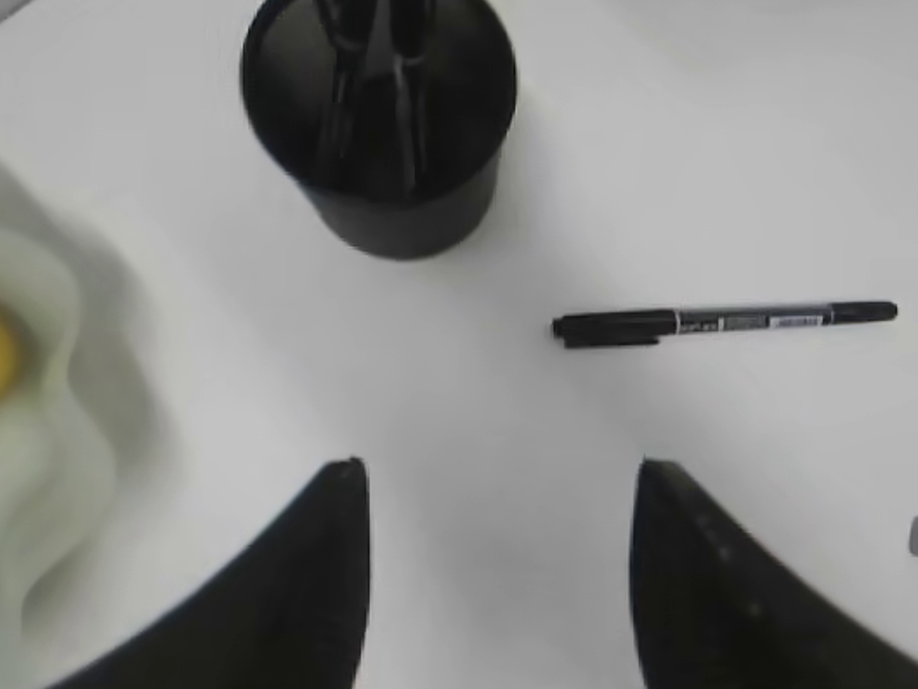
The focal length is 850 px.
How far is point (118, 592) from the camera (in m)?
0.327
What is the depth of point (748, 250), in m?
0.355
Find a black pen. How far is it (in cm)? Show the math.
Position in the image: (639, 328)
Edges: (554, 333), (895, 315)
Apparent size = sqrt((895 - 554)^2 + (333 - 315)^2) = 341 px
Actual size: about 14.1 cm
Depth = focal length * actual size / apparent size = 850 * 14.1 / 341 = 35.1 cm
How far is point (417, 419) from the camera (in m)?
0.340
